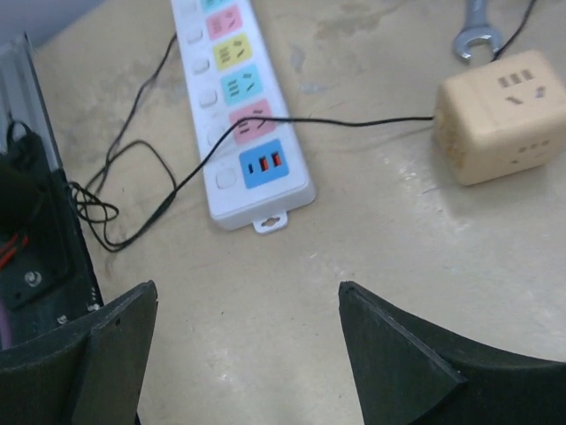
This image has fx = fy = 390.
If the power strip at pixel <257, 179> slides left in the image, does the sideways gap between it and the wrench at pixel <478, 33> get smaller?
=> no
Taking error as where the robot ended minus where it should be, in image x increasing rightward: if it should be at the power strip at pixel <257, 179> but ended at the beige adapter at pixel <507, 110>, is the error positive or negative?
=> positive
Should someone who says the wrench at pixel <478, 33> appears right of the gripper in the wrist camera view be corrected?
=> no
Of the gripper's right or left sides in the wrist camera view, which one has the beige adapter at pixel <507, 110>?
=> right
